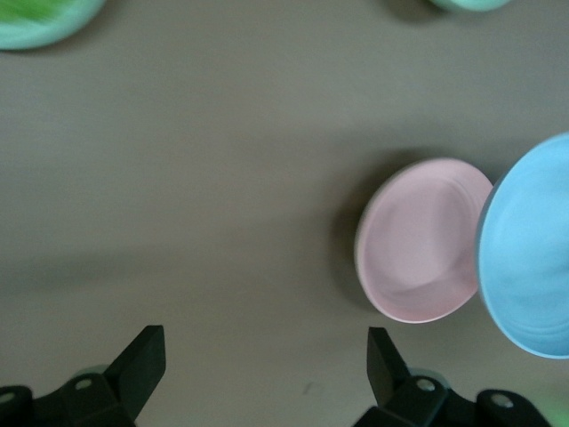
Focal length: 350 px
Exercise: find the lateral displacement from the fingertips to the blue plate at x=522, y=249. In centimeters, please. right by 27.7 centimeters
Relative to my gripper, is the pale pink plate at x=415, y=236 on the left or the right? right
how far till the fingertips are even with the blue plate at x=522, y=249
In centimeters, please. 22.5 centimeters
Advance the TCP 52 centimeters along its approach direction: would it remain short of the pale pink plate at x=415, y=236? no
